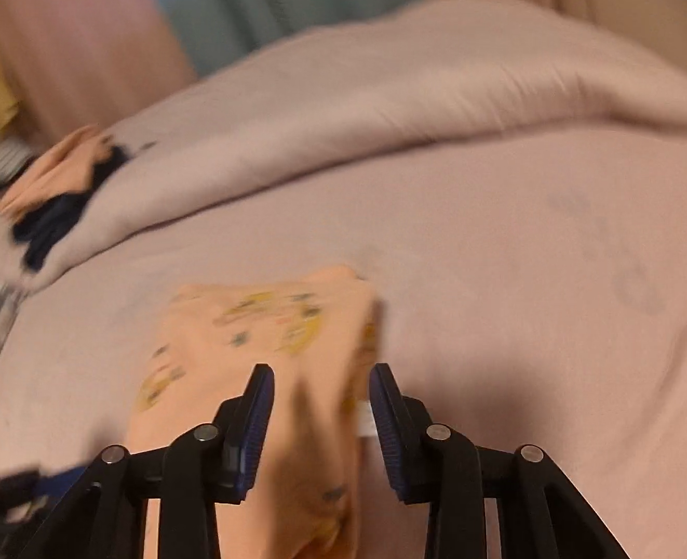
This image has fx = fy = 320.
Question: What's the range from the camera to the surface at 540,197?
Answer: 0.230 m

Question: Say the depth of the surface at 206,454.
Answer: 0.067 m

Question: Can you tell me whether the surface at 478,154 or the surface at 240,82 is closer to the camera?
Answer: The surface at 478,154

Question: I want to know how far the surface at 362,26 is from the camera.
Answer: 0.589 m

